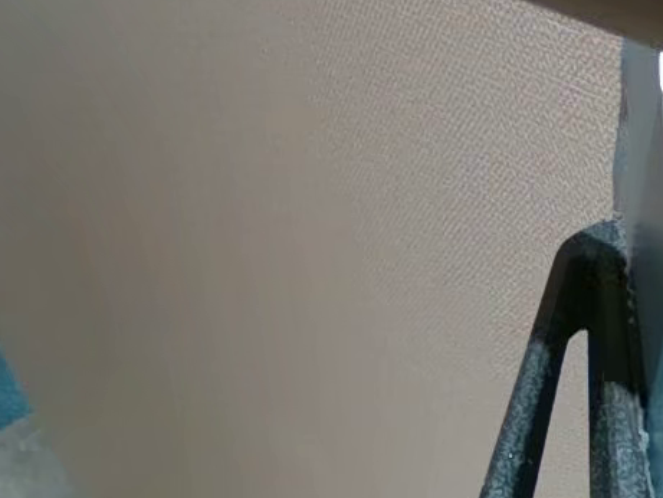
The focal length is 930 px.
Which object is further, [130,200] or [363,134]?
[130,200]

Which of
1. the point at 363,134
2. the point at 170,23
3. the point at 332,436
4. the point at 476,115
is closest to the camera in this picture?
the point at 476,115

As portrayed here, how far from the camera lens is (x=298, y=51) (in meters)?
0.251

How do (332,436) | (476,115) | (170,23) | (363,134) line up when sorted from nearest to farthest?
(476,115), (363,134), (170,23), (332,436)

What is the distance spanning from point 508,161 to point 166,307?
0.308 m

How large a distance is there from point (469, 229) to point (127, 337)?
383 mm

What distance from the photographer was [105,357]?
0.654 metres

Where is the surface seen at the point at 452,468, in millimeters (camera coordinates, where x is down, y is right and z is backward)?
(72, 39, -301)

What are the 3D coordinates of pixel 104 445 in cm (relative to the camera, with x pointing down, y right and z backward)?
(16.9, -18.9, -84.5)

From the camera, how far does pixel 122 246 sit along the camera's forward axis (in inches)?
19.13

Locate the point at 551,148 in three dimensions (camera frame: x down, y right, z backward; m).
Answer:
(-0.020, 0.044, -0.184)

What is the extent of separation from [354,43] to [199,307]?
0.232m

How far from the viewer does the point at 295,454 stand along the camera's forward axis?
43.1cm

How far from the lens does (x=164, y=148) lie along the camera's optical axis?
14.55 inches

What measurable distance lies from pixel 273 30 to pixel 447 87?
70 millimetres

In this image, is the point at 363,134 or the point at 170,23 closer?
the point at 363,134

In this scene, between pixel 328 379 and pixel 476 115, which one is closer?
pixel 476 115

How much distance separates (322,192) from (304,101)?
0.099ft

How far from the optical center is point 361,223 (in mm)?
269

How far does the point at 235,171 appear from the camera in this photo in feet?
1.070

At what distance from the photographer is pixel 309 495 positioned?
44.5 centimetres

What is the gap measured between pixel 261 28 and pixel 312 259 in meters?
0.080

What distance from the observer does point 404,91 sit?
0.219 metres
